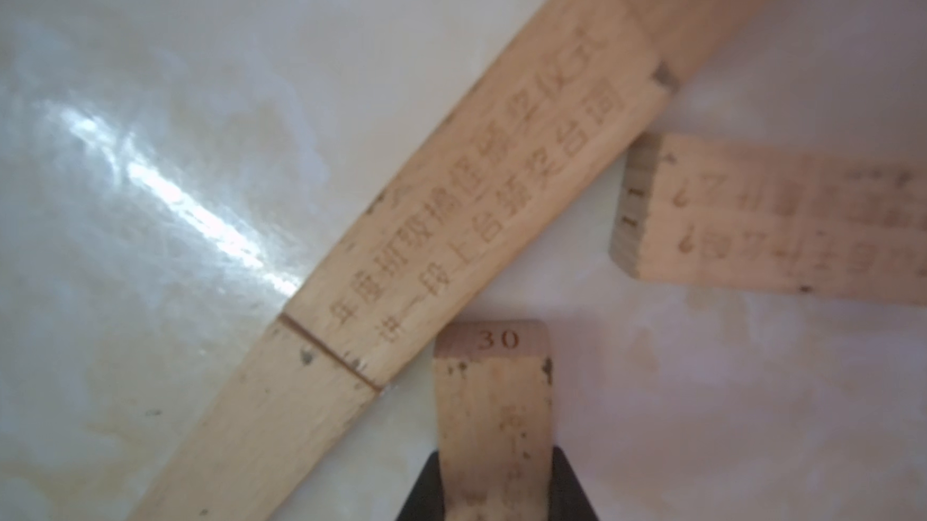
Gripper-frame vertical error to the wood block seen at 491,359? Answer in centimetres. up 4.0
